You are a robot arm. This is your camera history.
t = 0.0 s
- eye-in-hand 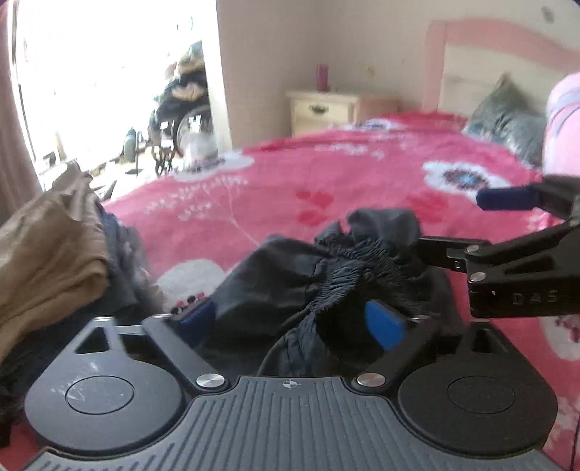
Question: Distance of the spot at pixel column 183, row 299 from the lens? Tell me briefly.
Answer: About 26.2 cm.

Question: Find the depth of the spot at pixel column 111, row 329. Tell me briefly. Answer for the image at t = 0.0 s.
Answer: 7.6 cm from the camera.

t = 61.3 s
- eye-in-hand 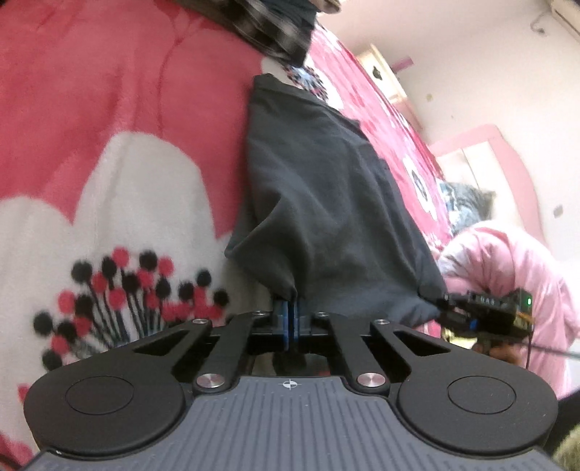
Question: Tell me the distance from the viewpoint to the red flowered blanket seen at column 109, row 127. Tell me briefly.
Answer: 12.0 cm or so.

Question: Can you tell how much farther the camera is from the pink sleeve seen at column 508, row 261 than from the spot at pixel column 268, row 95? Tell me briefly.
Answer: It's 19.4 cm farther away.

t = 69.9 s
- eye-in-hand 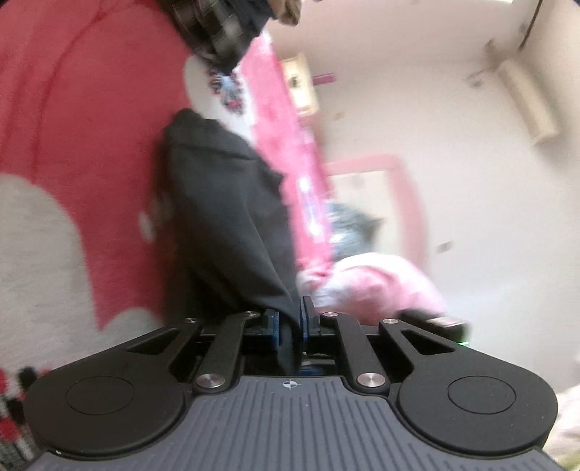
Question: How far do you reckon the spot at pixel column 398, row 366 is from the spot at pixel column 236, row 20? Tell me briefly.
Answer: It comes to 33.3 cm.

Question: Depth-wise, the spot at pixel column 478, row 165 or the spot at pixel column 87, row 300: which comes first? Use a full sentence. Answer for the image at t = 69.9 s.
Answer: The spot at pixel column 87, row 300 is nearer the lens.

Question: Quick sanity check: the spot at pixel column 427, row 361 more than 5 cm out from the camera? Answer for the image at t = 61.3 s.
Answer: yep

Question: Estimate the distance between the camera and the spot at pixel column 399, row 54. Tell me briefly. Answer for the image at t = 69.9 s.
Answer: About 157.9 cm from the camera.

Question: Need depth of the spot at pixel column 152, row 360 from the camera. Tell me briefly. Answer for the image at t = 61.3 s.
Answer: The depth is 6.4 cm.

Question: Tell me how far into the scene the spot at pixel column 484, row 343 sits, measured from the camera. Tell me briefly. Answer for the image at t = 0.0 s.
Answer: Looks like 7.2 cm.

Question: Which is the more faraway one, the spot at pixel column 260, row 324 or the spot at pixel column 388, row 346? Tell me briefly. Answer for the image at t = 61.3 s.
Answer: Looks like the spot at pixel column 260, row 324.

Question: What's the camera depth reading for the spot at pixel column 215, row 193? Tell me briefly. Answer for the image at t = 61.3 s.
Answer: Approximately 17.2 cm.

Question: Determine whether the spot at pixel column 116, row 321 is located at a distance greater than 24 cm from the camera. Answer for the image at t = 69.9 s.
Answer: nope

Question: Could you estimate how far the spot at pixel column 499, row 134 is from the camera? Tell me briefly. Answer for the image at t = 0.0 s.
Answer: About 72.7 cm from the camera.

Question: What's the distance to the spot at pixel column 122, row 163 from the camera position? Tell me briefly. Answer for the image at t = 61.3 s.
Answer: It's about 12.4 cm away.

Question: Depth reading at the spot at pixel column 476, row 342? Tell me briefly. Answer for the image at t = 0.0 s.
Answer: Somewhere near 7.2 cm.

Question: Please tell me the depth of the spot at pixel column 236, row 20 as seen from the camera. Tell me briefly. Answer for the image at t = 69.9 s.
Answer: I'd say 22.2 cm.

